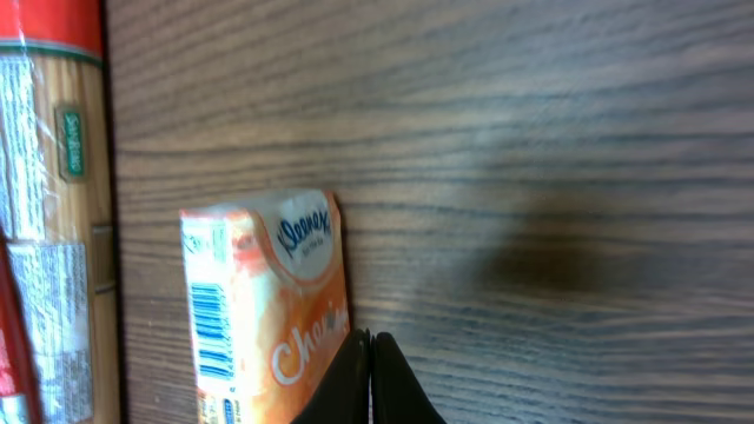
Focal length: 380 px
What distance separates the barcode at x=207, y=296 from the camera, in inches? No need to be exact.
4 in from the camera.
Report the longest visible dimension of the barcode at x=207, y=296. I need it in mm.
Estimated 25 mm.
